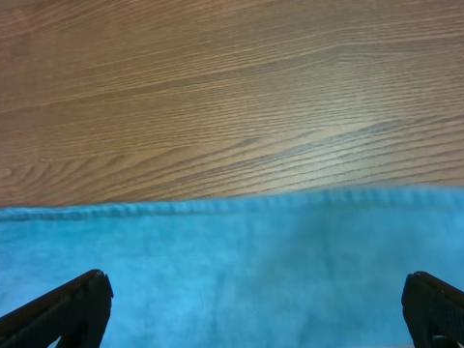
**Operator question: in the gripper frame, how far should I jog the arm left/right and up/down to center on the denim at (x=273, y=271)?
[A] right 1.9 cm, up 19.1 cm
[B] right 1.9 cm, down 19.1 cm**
B

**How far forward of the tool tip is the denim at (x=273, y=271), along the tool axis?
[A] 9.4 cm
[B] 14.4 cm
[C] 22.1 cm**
C

